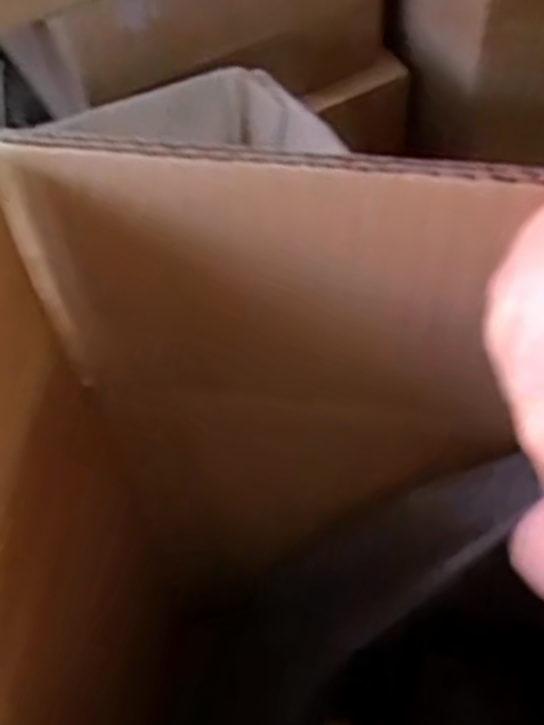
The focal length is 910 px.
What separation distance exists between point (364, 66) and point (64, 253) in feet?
1.639

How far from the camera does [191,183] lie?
191 millimetres

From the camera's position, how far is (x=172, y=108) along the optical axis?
1.880ft

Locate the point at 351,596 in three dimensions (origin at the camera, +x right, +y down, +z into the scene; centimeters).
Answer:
(2.7, 7.9, 32.1)

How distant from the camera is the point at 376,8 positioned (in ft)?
2.075

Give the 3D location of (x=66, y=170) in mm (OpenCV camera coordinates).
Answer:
(-44, -41, 192)

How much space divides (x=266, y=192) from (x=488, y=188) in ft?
0.153

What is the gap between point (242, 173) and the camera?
0.615 feet

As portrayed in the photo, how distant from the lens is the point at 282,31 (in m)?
0.616

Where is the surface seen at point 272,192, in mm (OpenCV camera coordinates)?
(0, -37, 191)

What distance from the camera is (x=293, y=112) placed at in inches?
22.37

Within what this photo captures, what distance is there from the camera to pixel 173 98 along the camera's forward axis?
572 millimetres

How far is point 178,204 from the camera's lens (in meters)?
0.197

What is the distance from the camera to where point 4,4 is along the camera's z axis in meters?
0.531
